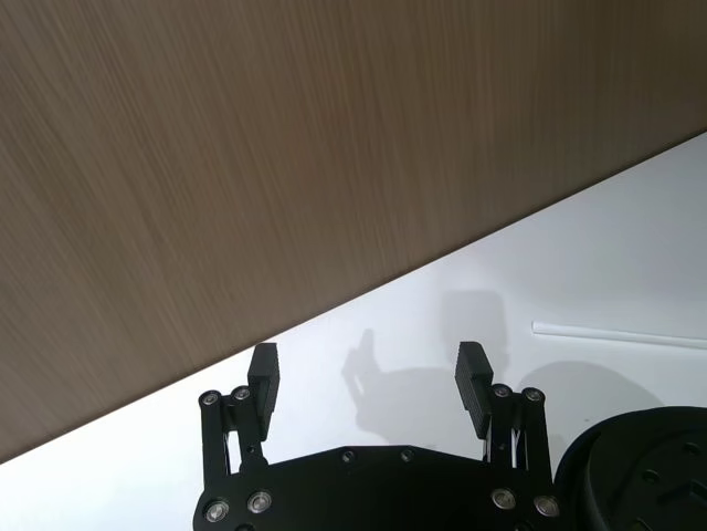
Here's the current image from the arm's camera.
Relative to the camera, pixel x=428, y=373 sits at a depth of 13.0 inches.
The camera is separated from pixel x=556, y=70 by 17.4 inches.
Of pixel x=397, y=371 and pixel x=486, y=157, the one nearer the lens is pixel x=397, y=371.
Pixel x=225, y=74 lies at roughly 12.2 inches from the camera.
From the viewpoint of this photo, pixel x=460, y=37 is 15.0 inches away.
